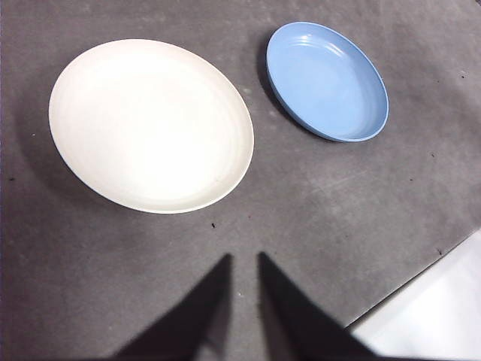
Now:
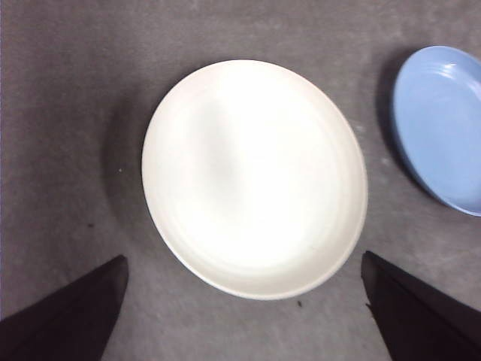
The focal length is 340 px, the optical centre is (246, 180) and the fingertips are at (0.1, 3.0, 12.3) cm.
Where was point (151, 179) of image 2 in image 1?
[61, 136]
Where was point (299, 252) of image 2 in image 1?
[205, 183]
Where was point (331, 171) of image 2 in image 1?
[225, 122]
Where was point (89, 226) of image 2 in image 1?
[10, 179]
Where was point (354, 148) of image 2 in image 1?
[241, 104]
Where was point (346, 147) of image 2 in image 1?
[235, 103]
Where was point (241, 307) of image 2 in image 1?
[159, 232]
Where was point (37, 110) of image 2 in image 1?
out of view
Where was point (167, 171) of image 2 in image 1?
[75, 129]
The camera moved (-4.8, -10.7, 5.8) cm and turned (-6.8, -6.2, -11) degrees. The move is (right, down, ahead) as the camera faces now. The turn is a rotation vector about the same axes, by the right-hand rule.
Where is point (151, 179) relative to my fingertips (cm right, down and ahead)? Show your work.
In image 1: (61, 136)
Lens distortion: small
With the camera's turn undone = (61, 136) rotated by (6.8, 6.2, 11) degrees = (117, 67)
Shift in y = 67 - 179 = -112 px
Pixels from centre = 67 - 180 = -113 px
Depth = (focal length * move down - pixels from centre * move ahead) / shift = (340 * (-10.7) - (-113) * 5.8) / (-112) = (-3638 - (-655.4)) / (-112) = -2982.6 / (-112) = 26.6 cm
Right of the camera = (x - centre x) * depth / focal length = (151 - 246) * 26.6 / 340 = -7.4 cm
Down from the camera = (y - centre y) * depth / focal length = (179 - 180) * 26.6 / 340 = -0.1 cm
From the fingertips = (right, down, depth) - fingertips = (-7.4, -0.1, 26.6) - (0.1, 3.0, 12.3) = (-7.5, -3.1, 14.3) cm
Between the fingers? no
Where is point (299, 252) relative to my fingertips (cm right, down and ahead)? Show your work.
In image 1: (205, 183)
Lens distortion: small
With the camera's turn undone = (205, 183) rotated by (6.8, 6.2, 11) degrees = (246, 138)
Shift in y = 138 - 252 = -114 px
Pixels from centre = 138 - 180 = -42 px
Depth = (focal length * move down - pixels from centre * move ahead) / shift = (340 * (-10.7) - (-42) * 5.8) / (-114) = (-3638 - (-243.6)) / (-114) = -3394.4 / (-114) = 29.8 cm
Right of the camera = (x - centre x) * depth / focal length = (299 - 246) * 29.8 / 340 = 4.6 cm
Down from the camera = (y - centre y) * depth / focal length = (252 - 180) * 29.8 / 340 = 6.3 cm
From the fingertips = (right, down, depth) - fingertips = (4.6, 6.3, 29.8) - (0.1, 3.0, 12.3) = (4.5, 3.3, 17.5) cm
Between the fingers? no
